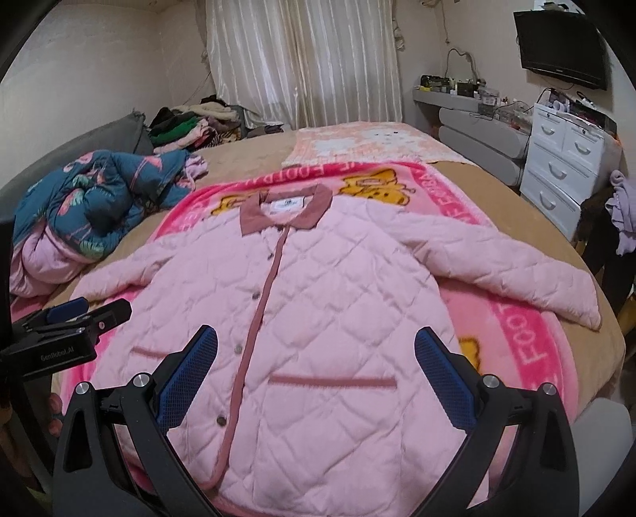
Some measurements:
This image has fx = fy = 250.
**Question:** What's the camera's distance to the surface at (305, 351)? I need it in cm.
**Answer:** around 28.3cm

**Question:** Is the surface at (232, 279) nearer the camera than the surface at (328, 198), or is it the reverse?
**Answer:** the surface at (232, 279)

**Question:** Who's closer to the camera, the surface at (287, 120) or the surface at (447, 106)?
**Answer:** the surface at (447, 106)

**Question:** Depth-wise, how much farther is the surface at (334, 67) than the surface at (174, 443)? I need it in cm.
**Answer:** around 187.1cm

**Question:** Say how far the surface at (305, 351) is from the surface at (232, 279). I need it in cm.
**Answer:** around 20.5cm

